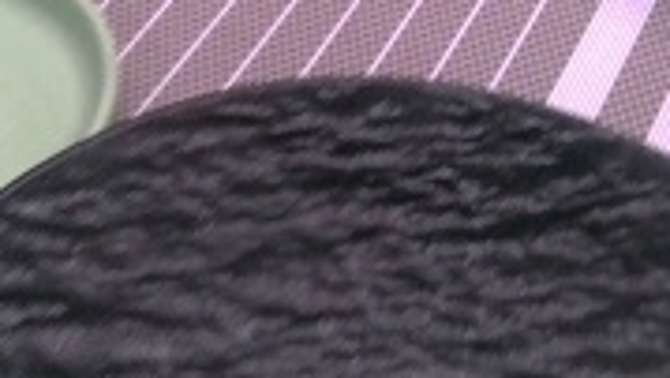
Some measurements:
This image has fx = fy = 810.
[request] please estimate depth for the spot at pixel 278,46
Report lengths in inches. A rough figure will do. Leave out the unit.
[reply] 8
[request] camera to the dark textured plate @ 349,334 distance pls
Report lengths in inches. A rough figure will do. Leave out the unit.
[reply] 6
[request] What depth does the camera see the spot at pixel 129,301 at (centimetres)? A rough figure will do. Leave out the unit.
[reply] 14
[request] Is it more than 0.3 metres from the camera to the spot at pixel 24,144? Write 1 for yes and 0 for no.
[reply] 0
